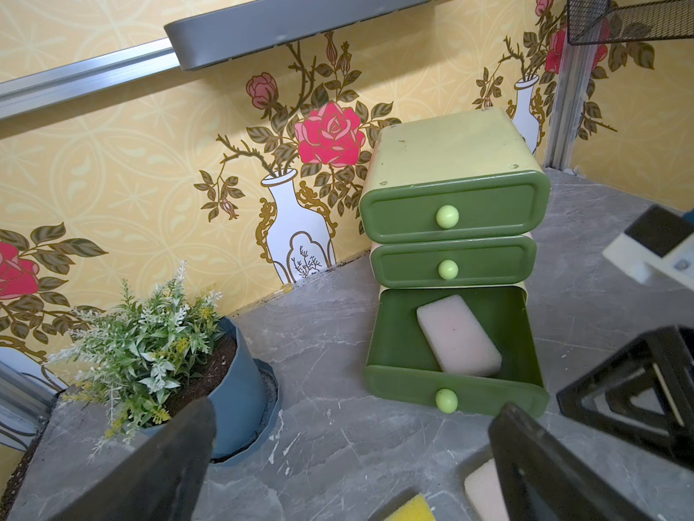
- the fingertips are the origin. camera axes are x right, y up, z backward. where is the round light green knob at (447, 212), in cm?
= (10.9, 9.1, -22.1)
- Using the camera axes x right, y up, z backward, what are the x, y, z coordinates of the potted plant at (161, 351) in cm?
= (-18.0, -9.0, -28.0)
